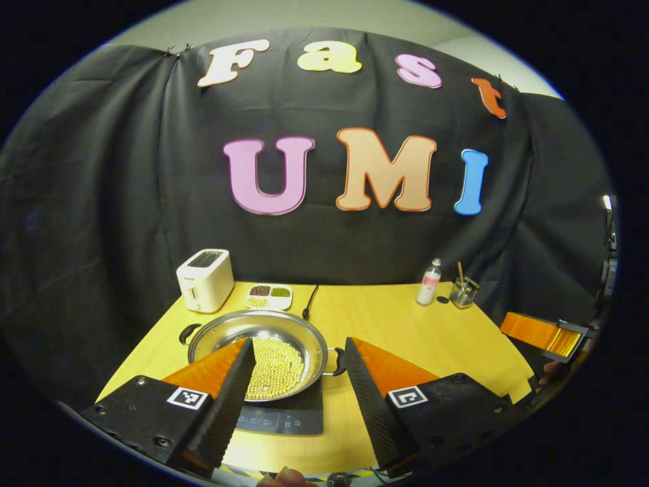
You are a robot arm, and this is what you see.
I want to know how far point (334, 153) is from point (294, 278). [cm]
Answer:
53.1 centimetres
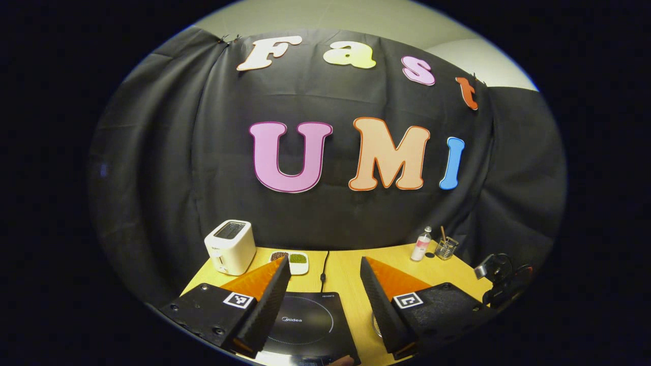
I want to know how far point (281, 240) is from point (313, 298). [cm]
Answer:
35.5 centimetres
